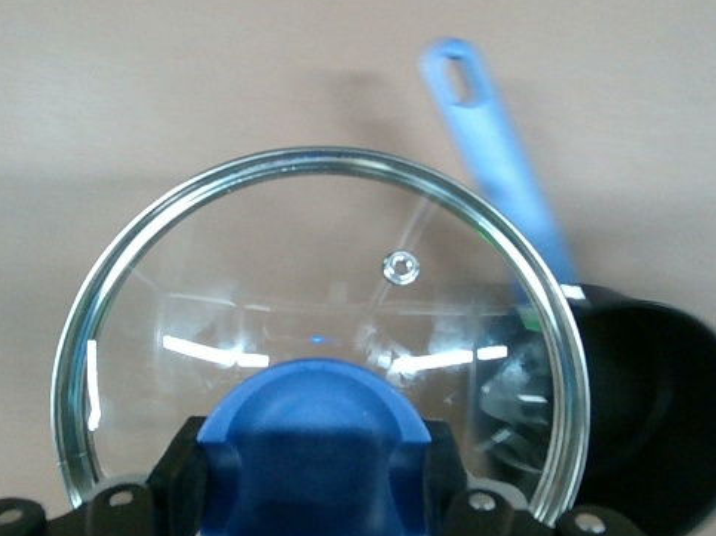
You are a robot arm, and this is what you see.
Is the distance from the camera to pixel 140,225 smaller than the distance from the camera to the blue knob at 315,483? no
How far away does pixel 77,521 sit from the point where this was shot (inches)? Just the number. 4
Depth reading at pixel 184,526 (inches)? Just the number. 5
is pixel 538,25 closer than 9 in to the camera no
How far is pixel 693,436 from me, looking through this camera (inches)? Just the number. 16
